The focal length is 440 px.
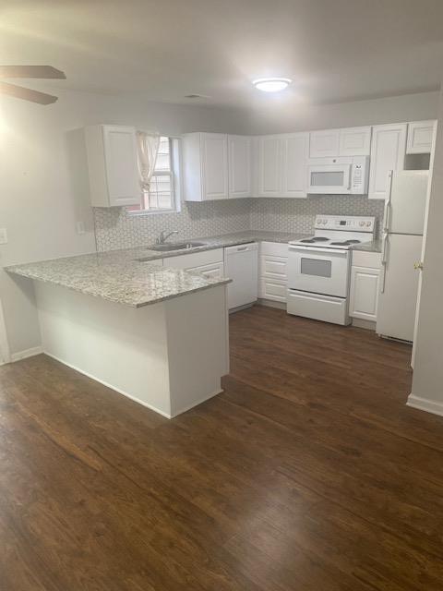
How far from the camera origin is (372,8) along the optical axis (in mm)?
2154

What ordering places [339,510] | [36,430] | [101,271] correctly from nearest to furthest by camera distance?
1. [339,510]
2. [36,430]
3. [101,271]

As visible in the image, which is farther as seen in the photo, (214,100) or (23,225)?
(214,100)

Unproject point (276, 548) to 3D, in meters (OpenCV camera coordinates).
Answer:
(0.25, 1.15, 1.98)

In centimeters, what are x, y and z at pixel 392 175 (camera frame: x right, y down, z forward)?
(160, -111, 406)

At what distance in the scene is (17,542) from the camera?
2.04 meters

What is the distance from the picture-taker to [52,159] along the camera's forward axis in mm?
4016

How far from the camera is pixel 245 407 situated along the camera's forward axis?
320 cm

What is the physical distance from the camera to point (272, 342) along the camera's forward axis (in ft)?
14.6

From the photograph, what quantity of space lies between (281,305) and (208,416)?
2.72 m

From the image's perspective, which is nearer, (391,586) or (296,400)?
(391,586)

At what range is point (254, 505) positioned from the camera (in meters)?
2.25

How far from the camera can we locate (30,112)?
3807 mm

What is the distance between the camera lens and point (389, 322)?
434 cm

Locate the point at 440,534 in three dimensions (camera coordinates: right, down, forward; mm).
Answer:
(1028, 1119, 2043)

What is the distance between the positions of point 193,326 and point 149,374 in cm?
48

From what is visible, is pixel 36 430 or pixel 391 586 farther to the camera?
pixel 36 430

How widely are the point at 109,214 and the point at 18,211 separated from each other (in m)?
0.94

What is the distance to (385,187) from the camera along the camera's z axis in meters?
4.64

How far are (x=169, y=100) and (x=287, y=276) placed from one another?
2363mm

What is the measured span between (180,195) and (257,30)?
298 centimetres

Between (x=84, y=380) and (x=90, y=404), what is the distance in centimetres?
43

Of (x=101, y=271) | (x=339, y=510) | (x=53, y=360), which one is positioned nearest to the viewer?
(x=339, y=510)
